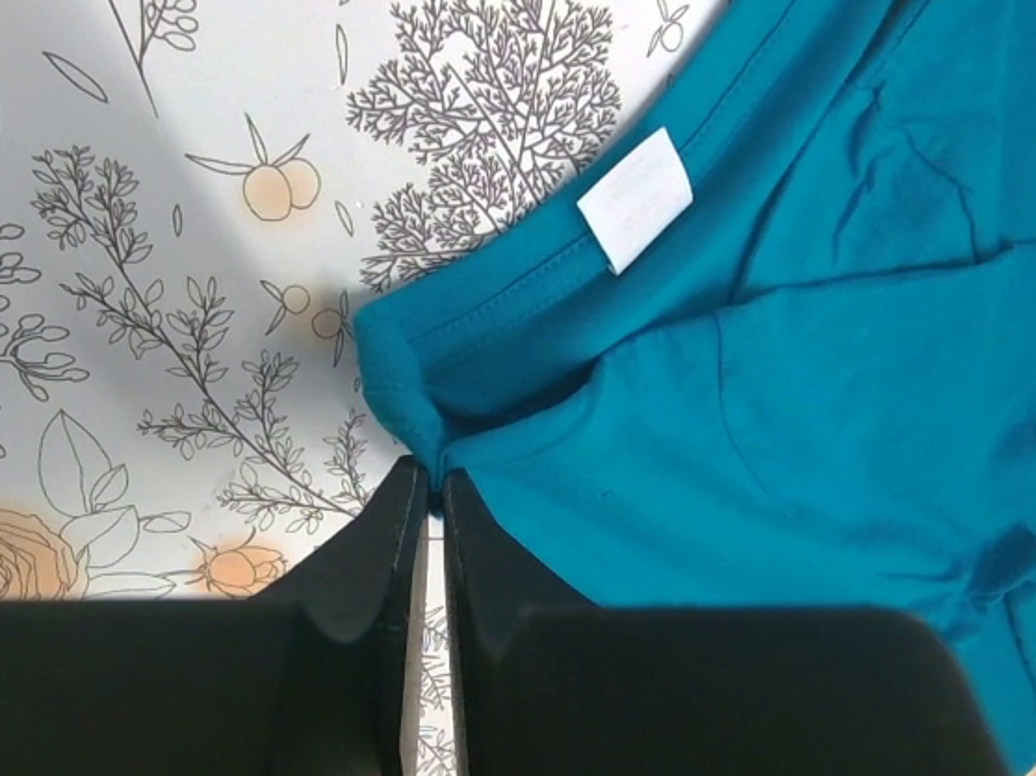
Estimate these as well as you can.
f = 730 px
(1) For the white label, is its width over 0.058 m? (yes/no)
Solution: no
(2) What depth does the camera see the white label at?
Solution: 0.164 m
